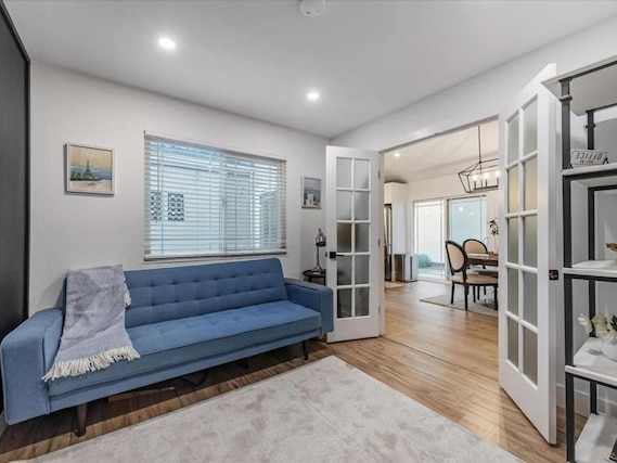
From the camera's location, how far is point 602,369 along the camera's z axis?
131cm

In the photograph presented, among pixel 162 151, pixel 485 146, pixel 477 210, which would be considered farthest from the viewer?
pixel 477 210

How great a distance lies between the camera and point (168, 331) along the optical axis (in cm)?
208

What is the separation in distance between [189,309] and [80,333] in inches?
31.0

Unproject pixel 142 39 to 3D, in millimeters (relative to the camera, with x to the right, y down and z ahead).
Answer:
(-1140, -1316, 1919)

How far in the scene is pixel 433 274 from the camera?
7099 mm

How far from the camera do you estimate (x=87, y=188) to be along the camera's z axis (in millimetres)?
2283

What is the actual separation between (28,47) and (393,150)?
3187 millimetres

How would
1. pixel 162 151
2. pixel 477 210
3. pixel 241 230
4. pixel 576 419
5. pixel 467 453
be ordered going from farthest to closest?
1. pixel 477 210
2. pixel 241 230
3. pixel 162 151
4. pixel 576 419
5. pixel 467 453

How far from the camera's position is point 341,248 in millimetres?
3085

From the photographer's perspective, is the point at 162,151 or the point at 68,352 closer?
the point at 68,352

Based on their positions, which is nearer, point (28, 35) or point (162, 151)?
point (28, 35)

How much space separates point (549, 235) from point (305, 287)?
193cm

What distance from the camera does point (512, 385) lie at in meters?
1.95

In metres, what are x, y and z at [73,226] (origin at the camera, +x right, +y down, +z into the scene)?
(-1.89, -0.04, 2.24)

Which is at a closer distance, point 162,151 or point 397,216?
point 162,151

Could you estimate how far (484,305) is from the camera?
14.8ft

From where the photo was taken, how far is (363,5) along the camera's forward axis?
5.43 feet

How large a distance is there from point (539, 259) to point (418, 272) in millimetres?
5849

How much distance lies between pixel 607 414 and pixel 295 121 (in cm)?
349

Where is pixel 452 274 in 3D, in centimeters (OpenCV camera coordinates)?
(258, 78, 509)

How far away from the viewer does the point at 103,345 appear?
173 cm

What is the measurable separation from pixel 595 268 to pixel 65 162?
11.2 ft
